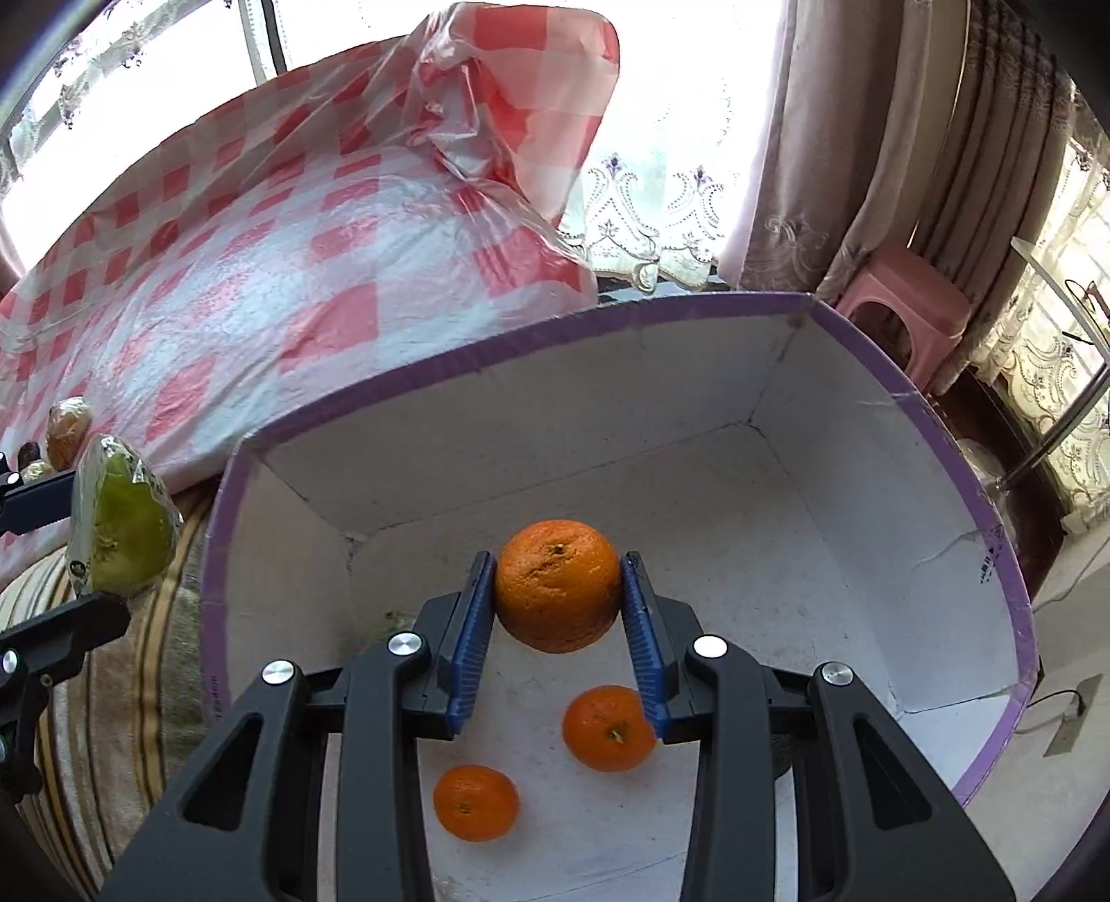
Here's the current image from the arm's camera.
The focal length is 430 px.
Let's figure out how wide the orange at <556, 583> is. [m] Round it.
approx. 0.03 meters
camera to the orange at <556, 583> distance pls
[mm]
approx. 102 millimeters
